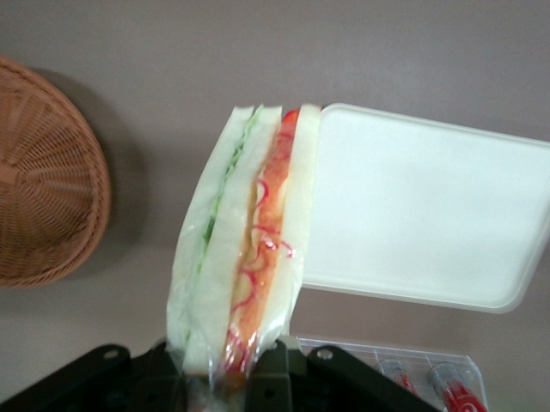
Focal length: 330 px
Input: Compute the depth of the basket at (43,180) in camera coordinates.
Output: Along the camera's viewing axis, the basket at (43,180) is 44.0 centimeters out.
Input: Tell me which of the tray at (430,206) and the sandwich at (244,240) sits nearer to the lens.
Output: Depth-wise, of the tray at (430,206) and the sandwich at (244,240), the nearer is the sandwich.
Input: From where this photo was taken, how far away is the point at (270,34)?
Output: The distance between the lens and the point at (270,34) is 41.3 centimeters.
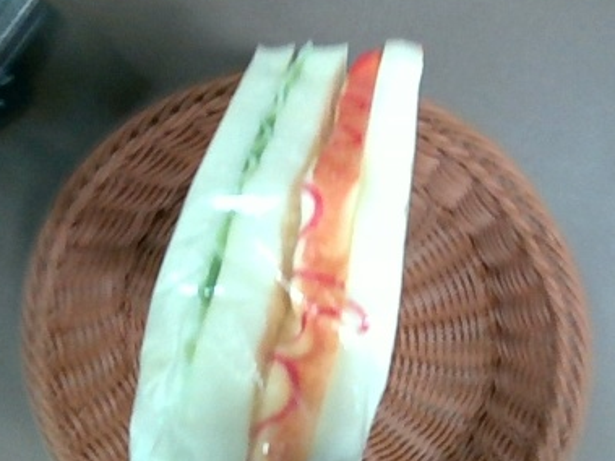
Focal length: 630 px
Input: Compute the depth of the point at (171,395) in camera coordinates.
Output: Along the camera's viewing axis, the point at (171,395) is 11.7 centimeters out.
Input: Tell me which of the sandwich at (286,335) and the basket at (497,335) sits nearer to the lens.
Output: Depth-wise, of the sandwich at (286,335) and the basket at (497,335), the nearer is the sandwich.
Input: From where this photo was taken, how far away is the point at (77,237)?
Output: The distance between the lens and the point at (77,237) is 33.3 centimeters.
